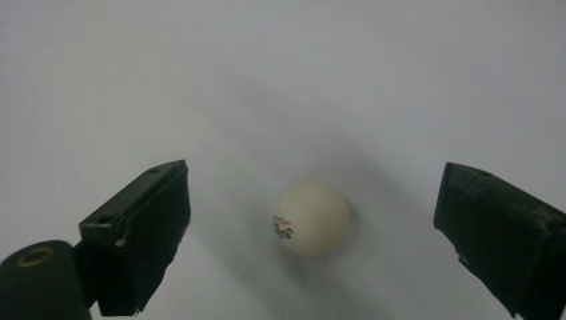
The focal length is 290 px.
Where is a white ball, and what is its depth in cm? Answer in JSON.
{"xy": [311, 218], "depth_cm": 14.0}
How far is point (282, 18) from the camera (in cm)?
23.8
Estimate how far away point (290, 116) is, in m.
0.203
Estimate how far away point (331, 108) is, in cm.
20.8
